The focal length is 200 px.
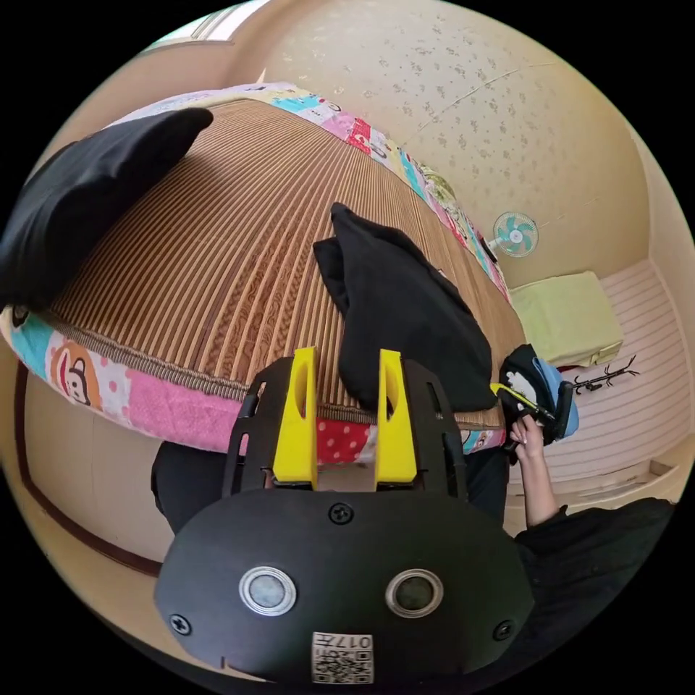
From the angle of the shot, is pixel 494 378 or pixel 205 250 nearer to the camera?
pixel 205 250

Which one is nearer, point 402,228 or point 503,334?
point 402,228

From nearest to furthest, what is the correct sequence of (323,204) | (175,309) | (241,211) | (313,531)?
(313,531) < (175,309) < (241,211) < (323,204)

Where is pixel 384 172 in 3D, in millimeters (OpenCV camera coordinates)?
(114, -614, 523)

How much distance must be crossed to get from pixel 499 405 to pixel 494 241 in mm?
1484

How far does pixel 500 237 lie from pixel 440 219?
94.8 centimetres

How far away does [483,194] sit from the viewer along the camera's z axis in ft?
3.486

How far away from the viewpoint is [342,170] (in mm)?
366

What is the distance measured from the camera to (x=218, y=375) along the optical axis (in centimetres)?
14.3

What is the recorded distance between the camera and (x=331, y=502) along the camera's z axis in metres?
0.048

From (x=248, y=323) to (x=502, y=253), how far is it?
2237 mm

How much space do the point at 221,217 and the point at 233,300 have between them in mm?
114

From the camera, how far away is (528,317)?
1.726 metres

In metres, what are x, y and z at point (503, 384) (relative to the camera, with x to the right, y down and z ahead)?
(0.491, 0.093, 0.547)

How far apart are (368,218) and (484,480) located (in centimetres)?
73.3

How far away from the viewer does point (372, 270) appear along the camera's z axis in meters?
0.265

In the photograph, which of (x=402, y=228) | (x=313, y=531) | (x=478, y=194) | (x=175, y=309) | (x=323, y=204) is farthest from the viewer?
(x=478, y=194)

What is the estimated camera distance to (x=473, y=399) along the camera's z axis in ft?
1.140

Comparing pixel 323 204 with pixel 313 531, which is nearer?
pixel 313 531

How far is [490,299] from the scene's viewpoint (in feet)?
2.617

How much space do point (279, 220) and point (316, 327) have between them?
157mm

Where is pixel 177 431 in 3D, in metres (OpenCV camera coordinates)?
(-0.141, 0.062, 0.124)

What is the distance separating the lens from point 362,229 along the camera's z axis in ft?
0.945
